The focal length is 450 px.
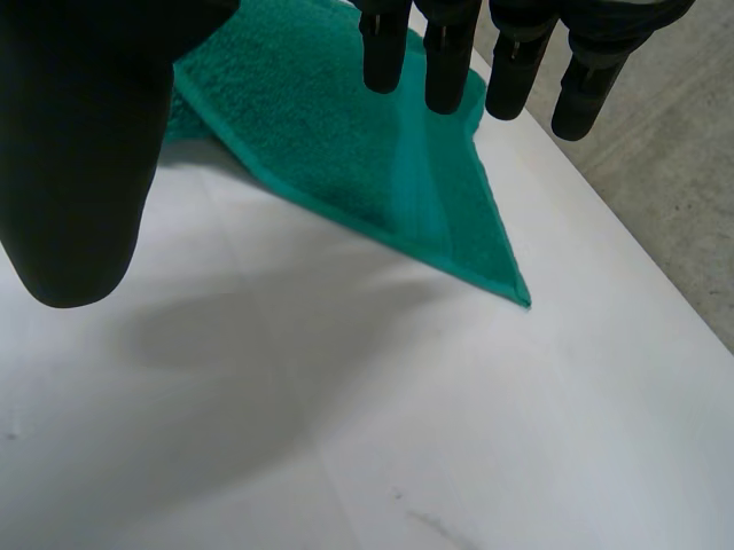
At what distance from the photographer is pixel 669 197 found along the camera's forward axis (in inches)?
19.41

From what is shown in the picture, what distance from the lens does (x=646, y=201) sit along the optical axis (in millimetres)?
508

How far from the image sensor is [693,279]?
515 millimetres

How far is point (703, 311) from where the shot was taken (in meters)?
0.510

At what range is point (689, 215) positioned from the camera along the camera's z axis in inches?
19.24

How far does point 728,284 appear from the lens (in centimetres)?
49.6

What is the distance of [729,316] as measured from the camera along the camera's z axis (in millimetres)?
498
